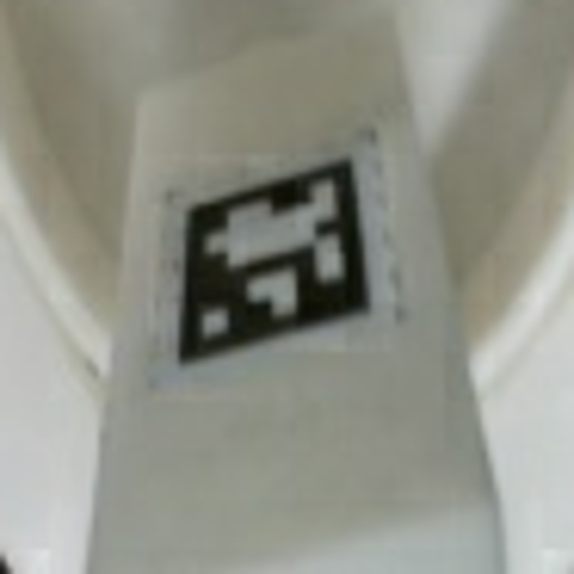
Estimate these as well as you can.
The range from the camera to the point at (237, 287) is 10.6 centimetres.
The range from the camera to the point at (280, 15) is 15.6 centimetres.
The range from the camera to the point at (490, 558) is 8.0 centimetres.
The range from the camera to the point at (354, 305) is 10.0 centimetres.
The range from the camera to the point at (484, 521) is 8.0 centimetres.
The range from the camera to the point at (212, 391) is 9.6 centimetres.
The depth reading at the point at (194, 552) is 8.3 centimetres.
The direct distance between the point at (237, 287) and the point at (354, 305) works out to 1.4 centimetres.
